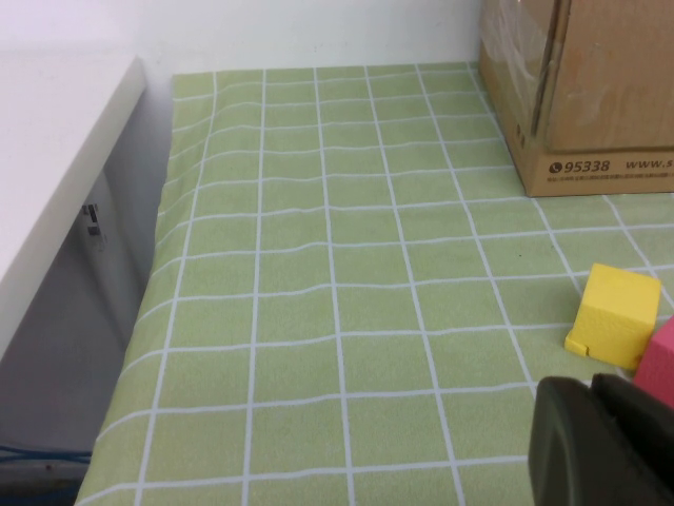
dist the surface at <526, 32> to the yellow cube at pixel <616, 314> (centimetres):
21.3
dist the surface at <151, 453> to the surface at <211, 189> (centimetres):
23.0
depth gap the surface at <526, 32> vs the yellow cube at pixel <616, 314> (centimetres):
11.1
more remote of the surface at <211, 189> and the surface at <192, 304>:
surface at <211, 189>
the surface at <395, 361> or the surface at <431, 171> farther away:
surface at <431, 171>
